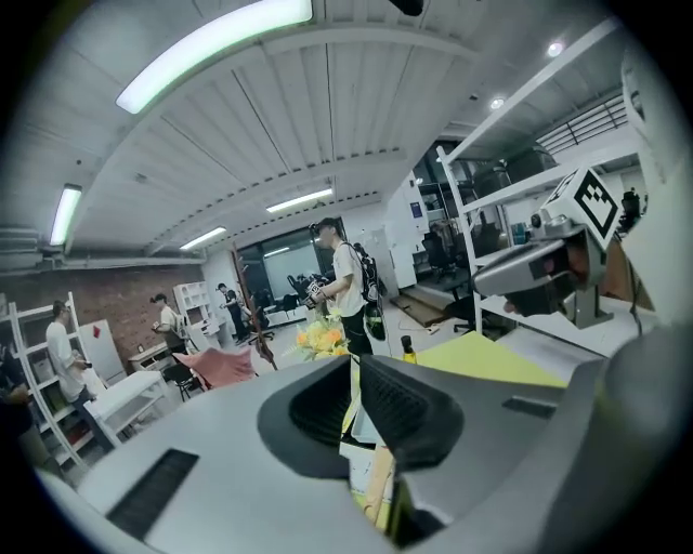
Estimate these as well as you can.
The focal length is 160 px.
> If you measured from the camera, would the spot at pixel column 444, row 333 or the spot at pixel column 223, row 383 be closer?
The spot at pixel column 223, row 383.
> Depth estimate for the spot at pixel column 425, row 232, please. Answer in centimetres. No need to be exact. Say it as you would aloud.
Four hundred forty-two centimetres.
> Roughly how far is the spot at pixel column 425, row 232 from the spot at pixel column 223, row 383 in the actual scene? Answer in centimetres. No need to be exact. Say it as you would aloud.
Five hundred twenty-nine centimetres.
> Where along the depth axis is the spot at pixel column 478, row 277, counting from the camera? Answer in centimetres. No need to be exact. Say it as you would aloud.
Sixteen centimetres.
